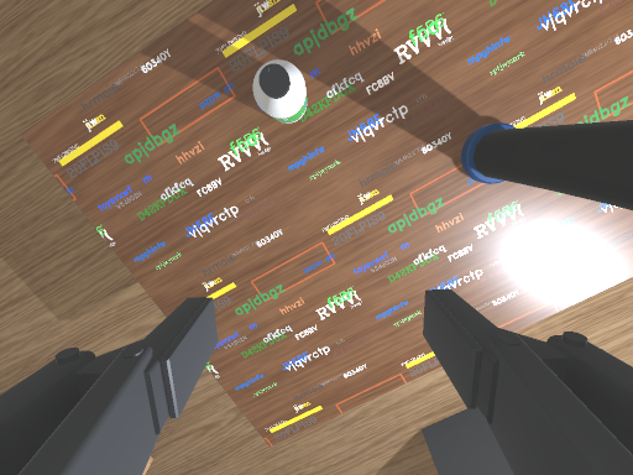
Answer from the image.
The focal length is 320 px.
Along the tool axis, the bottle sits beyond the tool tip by 24.1 cm.
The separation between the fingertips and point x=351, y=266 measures 44.4 cm.
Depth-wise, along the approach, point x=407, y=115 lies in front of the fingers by 41.2 cm.
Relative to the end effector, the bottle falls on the left.
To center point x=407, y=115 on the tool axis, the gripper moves 13.9 cm right and 11.4 cm up.
